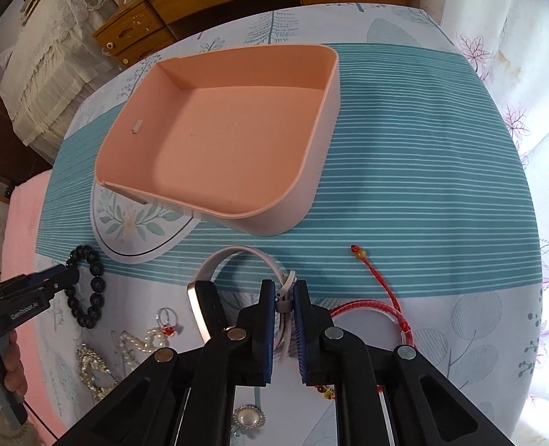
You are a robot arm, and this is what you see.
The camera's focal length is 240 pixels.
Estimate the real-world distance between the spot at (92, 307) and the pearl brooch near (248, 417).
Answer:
20.1 cm
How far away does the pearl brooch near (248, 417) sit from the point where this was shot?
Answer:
13.9 cm
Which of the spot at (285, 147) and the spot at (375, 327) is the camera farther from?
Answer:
The spot at (285, 147)
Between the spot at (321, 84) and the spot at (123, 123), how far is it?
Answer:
20.5 cm
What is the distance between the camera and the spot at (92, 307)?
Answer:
19.6 cm
